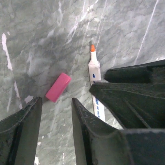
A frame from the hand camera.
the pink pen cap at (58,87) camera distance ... 6 in
